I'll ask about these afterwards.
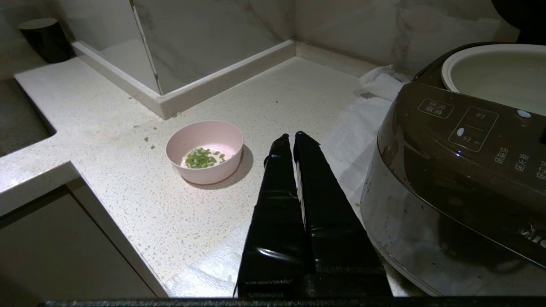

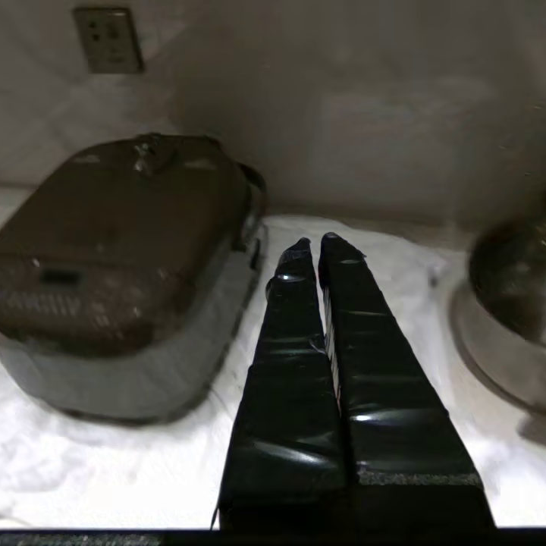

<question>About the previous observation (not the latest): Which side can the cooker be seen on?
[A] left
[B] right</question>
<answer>B</answer>
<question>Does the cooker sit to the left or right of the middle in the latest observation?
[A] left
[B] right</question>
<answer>A</answer>
